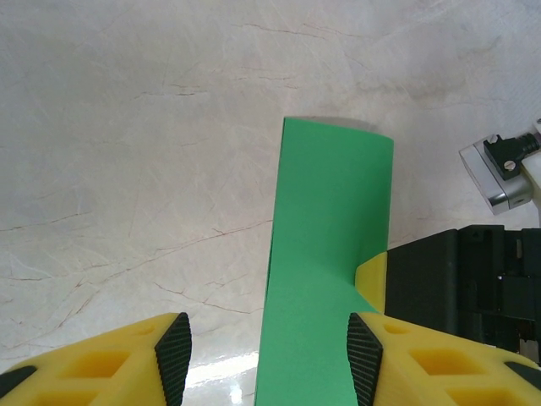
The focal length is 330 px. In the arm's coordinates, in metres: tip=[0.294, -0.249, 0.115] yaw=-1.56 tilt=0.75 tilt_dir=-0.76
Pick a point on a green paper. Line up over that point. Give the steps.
Green paper: pixel (335, 171)
Where the gripper would land: (166, 280)
Offset right in the picture ≈ 0.117 m
Offset up in the picture ≈ 0.066 m
Picture right, in the arm's axes = (cos(yaw), sin(yaw)) = (cos(-1.56), sin(-1.56)) = (0.011, -1.000)
Picture up, in the arm's axes = (-sin(yaw), cos(yaw)) = (1.000, 0.011)
Move = offset right × picture right + offset up × picture up = 0.117 × (0.011, -1.000) + 0.066 × (1.000, 0.011) = (0.067, -0.116) m
Target = tip + move = (0.294, -0.249) + (0.067, -0.116) = (0.361, -0.365) m
Length of the move = √(0.067² + (-0.116)²) = 0.134 m
Lined up to begin with (within 0.02 m)? 0.134 ≥ 0.02, so no
